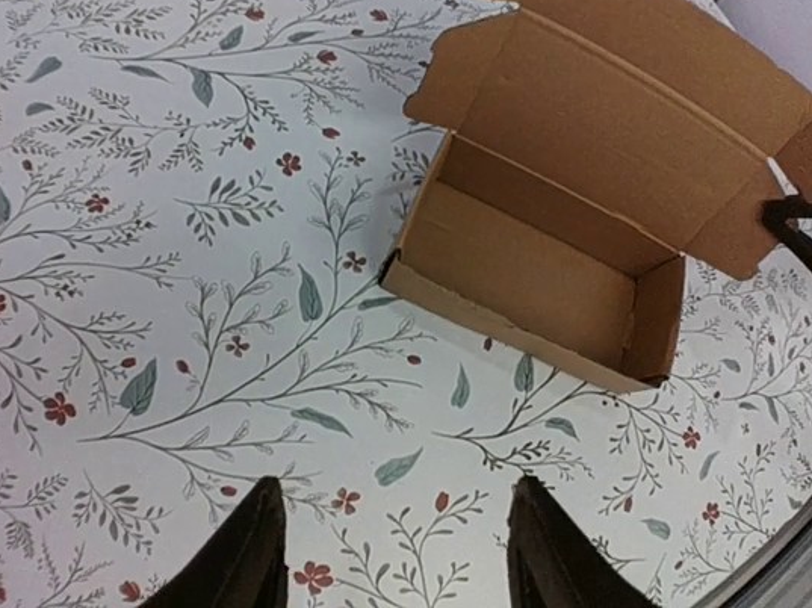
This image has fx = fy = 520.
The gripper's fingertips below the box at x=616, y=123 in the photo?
Yes.
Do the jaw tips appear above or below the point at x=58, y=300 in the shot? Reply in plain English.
The jaw tips appear below the point at x=58, y=300 in the shot.
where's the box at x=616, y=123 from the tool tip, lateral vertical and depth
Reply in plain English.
Should be 11.9cm right, 3.4cm up and 20.2cm forward.
